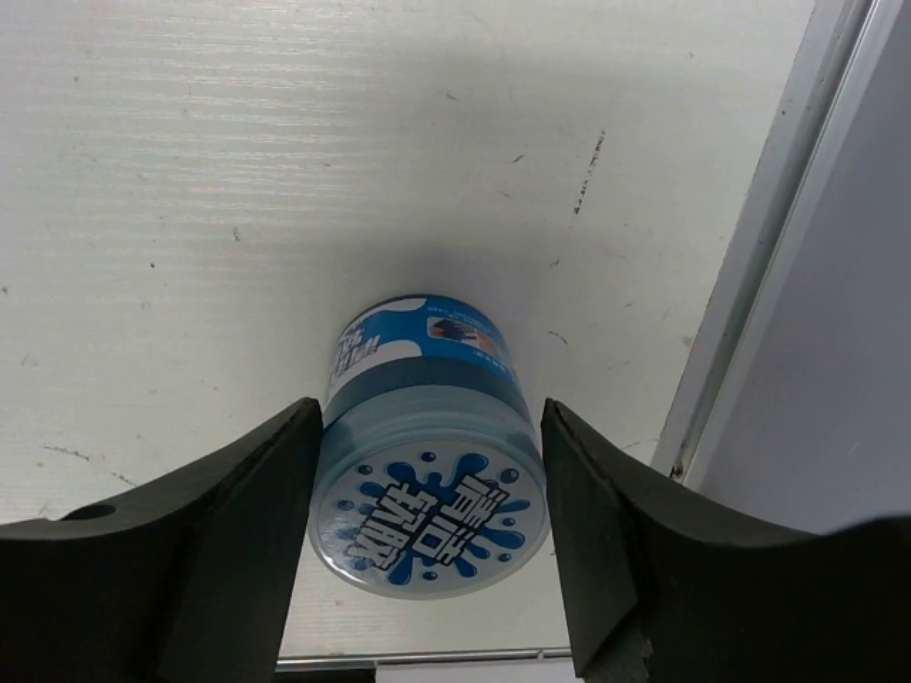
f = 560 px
[request] What's the roll near (427, 491)'s width? [cm] Tell me briefly.
[reply] Something like 5.6 centimetres.
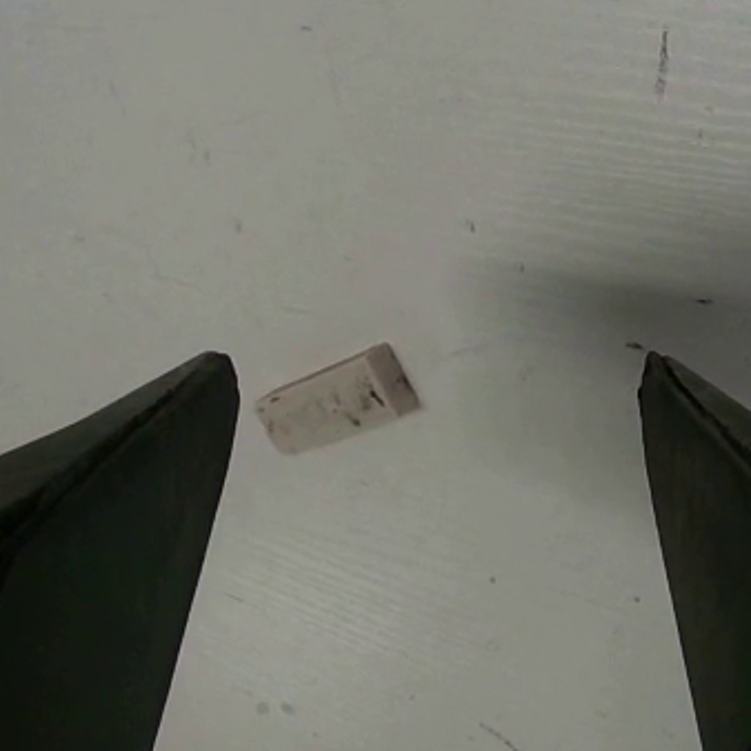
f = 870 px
[request] What's the grey eraser near (336, 398)'s width? [cm] Tell me briefly.
[reply] Something like 2.1 centimetres.
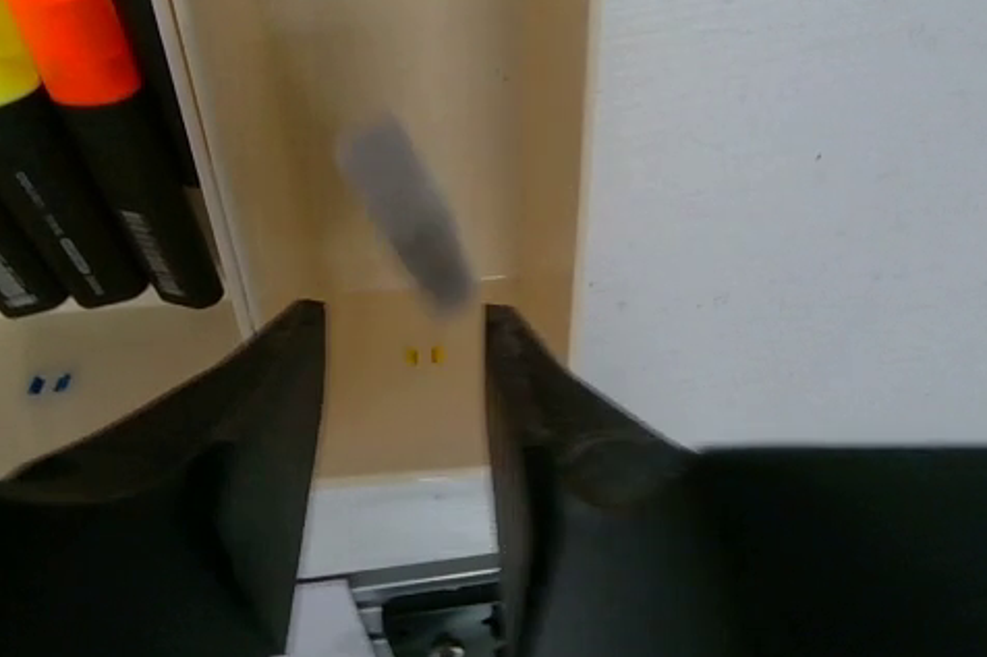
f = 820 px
[request] What's the blurred grey eraser near (407, 214)'s width? [cm] Tell me briefly.
[reply] Something like 2.4 centimetres.
